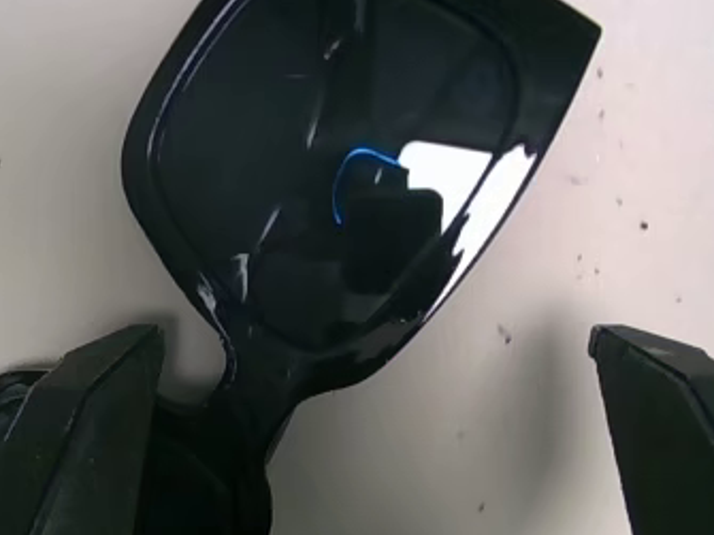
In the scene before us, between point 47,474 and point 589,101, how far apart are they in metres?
0.107

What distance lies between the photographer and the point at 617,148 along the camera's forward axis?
15.1cm

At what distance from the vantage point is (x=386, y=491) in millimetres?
156

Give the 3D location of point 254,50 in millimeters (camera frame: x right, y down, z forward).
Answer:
(-15, -31, 120)

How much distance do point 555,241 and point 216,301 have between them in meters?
0.064

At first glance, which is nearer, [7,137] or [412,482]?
[7,137]

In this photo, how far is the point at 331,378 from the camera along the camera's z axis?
0.123m

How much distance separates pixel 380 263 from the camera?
4.65 inches

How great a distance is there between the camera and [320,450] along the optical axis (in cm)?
14.9

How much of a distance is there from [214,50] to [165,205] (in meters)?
0.024

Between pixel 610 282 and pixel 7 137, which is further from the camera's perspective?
pixel 610 282

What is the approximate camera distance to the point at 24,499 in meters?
0.079

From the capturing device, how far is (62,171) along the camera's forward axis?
124 millimetres

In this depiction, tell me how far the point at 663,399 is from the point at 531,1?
5.7 centimetres

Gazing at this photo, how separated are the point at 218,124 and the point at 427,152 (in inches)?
1.19

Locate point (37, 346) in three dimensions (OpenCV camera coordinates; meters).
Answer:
(-0.051, 0.013, 0.130)

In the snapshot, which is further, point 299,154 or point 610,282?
point 610,282

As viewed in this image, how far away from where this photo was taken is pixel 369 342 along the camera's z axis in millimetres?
120

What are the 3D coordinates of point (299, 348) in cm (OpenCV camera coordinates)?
(-0.8, 1.2, 12.0)

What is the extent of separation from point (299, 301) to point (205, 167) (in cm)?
2.4

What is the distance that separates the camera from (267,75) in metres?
0.120
